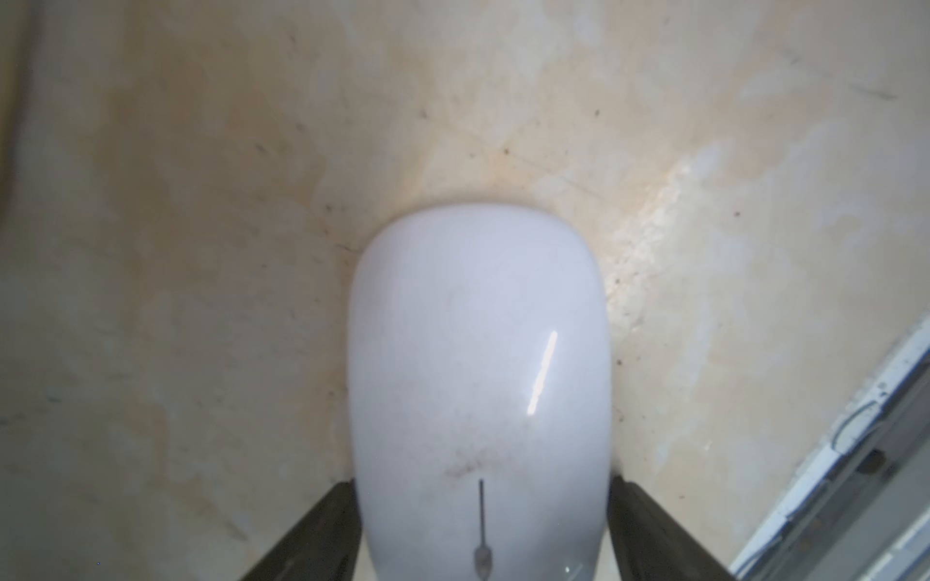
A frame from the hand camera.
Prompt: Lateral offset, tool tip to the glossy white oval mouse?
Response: 0.3 centimeters to the right

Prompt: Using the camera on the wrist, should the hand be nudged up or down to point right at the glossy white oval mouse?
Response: up

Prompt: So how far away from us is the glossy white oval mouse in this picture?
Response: 7.0 centimeters

